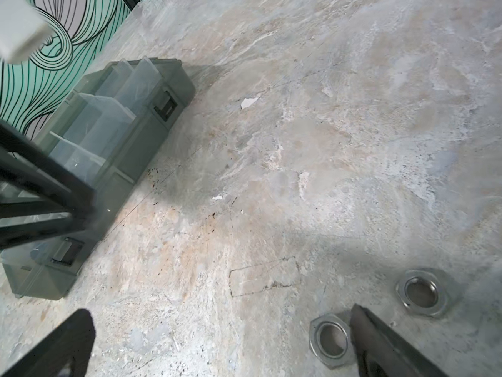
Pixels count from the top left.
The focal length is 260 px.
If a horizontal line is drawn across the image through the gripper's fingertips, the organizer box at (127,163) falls above it.
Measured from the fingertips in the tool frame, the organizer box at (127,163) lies 4.1 in left, 1.5 in down and 8.5 in forward.
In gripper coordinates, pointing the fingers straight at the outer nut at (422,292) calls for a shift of 4.3 in right and 1.1 in down.
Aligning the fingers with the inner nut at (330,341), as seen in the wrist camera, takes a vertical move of 2.5 in down.
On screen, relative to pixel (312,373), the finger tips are higher.
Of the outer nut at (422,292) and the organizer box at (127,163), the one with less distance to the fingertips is the outer nut.
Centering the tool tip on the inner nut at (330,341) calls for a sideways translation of 2.6 in right.
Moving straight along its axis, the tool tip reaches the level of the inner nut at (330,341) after 1.3 in.
